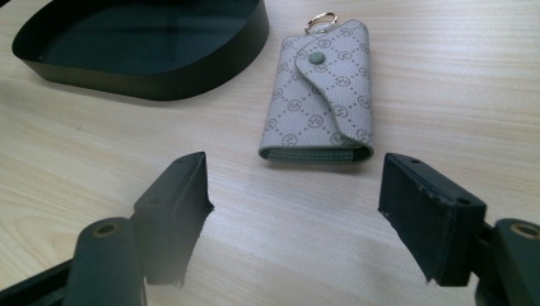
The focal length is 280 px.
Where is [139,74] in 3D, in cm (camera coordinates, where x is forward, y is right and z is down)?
(21.0, -9.9, -5.9)

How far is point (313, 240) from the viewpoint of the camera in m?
0.143

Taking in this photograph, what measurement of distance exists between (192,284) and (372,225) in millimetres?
98

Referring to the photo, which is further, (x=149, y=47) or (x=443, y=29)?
(x=149, y=47)

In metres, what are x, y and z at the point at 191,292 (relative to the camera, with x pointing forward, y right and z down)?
(0.141, -0.040, 0.072)

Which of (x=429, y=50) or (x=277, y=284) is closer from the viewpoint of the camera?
(x=277, y=284)

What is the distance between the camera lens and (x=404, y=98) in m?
0.179

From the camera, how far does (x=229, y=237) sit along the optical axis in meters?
0.153

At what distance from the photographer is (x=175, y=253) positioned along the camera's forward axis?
71 millimetres

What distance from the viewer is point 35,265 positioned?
170 millimetres

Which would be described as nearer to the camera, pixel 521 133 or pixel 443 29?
pixel 521 133

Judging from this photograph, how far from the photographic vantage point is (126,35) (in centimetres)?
30.6

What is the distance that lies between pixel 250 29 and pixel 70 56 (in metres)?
0.228

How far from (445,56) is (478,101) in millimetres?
43

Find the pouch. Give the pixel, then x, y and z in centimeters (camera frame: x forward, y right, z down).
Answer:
(321, 89), at (16.1, 3.0, -3.6)

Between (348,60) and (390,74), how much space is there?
4.0cm

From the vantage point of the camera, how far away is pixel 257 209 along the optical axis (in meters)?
0.159

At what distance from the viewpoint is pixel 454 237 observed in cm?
6.7
